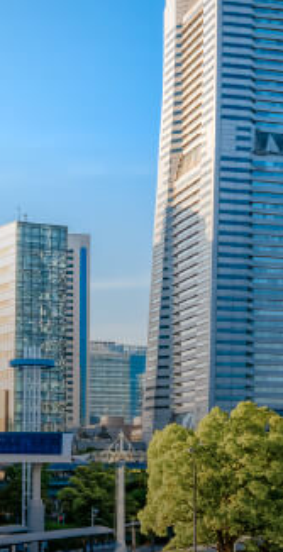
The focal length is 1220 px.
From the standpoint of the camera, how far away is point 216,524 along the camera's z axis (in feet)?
239

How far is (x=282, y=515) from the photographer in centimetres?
7279

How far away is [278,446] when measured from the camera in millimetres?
73610

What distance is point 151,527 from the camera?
7633 centimetres

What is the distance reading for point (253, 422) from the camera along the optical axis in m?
76.0

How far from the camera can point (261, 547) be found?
76.1 meters

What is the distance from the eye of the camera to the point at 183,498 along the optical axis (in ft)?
239

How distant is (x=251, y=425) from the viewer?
7536 cm
